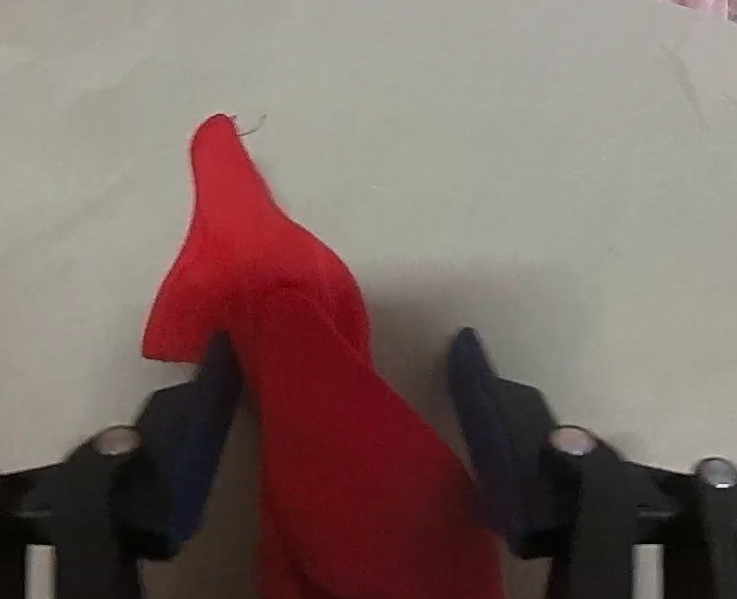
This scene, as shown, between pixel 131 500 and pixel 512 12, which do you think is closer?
pixel 131 500

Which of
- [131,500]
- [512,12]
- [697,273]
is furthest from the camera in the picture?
[512,12]

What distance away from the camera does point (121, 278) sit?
0.146 meters

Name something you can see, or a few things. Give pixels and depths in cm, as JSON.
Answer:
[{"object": "table", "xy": [512, 136], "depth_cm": 16.4}, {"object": "red cloth", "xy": [309, 373], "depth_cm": 9.4}]

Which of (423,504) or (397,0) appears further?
(397,0)

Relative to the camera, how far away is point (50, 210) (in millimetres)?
163

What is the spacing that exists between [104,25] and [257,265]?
0.709ft

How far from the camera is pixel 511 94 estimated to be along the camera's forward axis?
174mm

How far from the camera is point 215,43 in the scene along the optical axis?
20.6 cm

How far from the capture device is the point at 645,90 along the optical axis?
6.79 inches

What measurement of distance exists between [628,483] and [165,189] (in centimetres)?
15.8

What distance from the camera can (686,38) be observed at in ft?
0.621

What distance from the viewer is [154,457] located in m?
0.077

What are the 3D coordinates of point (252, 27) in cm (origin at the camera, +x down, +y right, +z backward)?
(-12.4, -5.3, -21.1)

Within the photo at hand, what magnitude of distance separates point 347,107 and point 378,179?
3.8cm

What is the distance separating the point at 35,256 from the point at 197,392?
0.107m

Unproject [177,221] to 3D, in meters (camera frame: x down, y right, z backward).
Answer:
(-0.024, -0.061, -0.156)

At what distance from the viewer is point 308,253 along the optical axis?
12.2cm
